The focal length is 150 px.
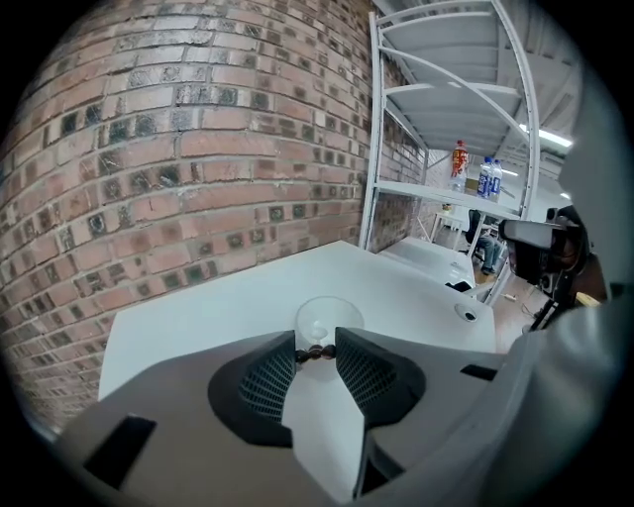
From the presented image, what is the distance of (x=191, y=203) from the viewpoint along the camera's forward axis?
0.270 meters

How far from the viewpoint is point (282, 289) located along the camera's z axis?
35.0cm

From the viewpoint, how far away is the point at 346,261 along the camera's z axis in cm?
48.8

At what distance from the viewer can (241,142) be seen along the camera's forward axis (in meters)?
0.289

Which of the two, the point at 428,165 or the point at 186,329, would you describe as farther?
the point at 428,165

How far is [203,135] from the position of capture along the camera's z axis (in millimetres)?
229

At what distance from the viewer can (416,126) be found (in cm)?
67.4

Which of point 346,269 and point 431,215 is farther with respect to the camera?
point 431,215

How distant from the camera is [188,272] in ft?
1.013

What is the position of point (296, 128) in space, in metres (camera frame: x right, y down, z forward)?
(-0.060, -0.356, 0.358)

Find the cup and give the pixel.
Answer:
[328, 315]

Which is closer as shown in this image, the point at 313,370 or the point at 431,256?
the point at 313,370

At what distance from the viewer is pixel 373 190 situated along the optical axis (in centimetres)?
61.0

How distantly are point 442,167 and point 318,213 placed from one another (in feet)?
5.943

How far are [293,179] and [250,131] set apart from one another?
179mm

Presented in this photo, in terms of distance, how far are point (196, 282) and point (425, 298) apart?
0.600 m

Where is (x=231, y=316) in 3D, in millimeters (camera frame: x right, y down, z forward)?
(-172, 131, 261)

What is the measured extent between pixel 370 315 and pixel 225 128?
527mm
